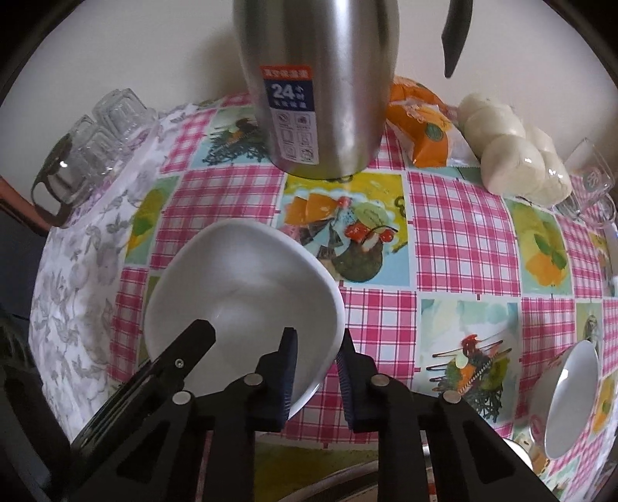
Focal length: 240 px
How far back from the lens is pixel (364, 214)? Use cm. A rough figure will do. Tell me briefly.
Seen from the camera, pixel (364, 214) lies at a depth of 20 centimeters.
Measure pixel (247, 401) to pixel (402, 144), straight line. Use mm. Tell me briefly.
Measured point to point, pixel (247, 401) and pixel (402, 144) are 263 millimeters apart.
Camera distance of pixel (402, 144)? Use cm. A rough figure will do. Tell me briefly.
In this image, the depth of pixel (402, 144) is roughly 22 centimeters.
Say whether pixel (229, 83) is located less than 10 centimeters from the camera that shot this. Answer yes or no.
No
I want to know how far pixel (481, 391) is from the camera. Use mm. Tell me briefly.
Seen from the camera, pixel (481, 391) lies at a depth of 146 millimeters.
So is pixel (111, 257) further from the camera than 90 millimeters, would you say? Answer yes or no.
Yes
